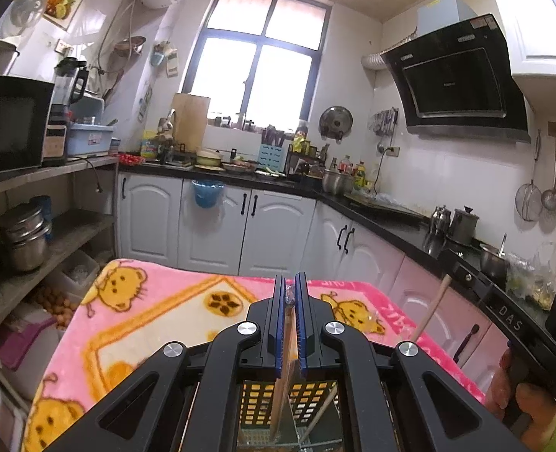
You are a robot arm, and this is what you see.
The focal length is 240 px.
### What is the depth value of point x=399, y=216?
3.5 ft

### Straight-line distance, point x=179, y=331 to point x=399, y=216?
3.5 ft

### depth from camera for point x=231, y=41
5.3 ft

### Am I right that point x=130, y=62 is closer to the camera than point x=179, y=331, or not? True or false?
false

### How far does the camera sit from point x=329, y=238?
4.1 ft

